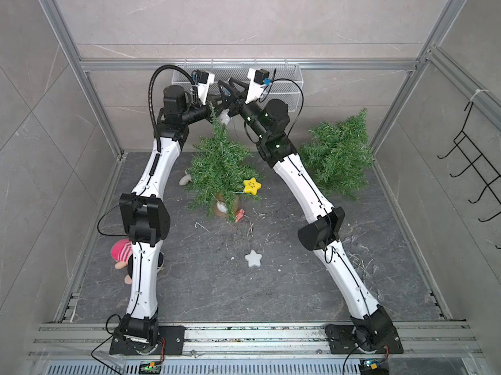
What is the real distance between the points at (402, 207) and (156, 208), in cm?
100.5
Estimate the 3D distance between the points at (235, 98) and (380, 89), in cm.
66.1
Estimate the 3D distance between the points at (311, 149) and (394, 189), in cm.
53.4
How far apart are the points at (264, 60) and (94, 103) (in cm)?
66.6
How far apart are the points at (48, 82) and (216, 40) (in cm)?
53.9
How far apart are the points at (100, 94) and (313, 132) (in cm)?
82.3
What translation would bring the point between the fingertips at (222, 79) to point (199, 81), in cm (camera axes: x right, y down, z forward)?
-6.3, 1.0, -1.6
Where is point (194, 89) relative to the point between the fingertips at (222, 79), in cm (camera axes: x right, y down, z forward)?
-7.7, 3.1, -1.4
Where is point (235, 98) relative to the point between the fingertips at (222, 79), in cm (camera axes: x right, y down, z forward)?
3.7, 6.6, -5.0
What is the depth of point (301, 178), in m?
0.681
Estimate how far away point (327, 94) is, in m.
1.055
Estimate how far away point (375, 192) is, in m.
1.091
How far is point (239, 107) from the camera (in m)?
0.732
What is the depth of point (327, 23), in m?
0.847
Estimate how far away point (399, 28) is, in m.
0.863
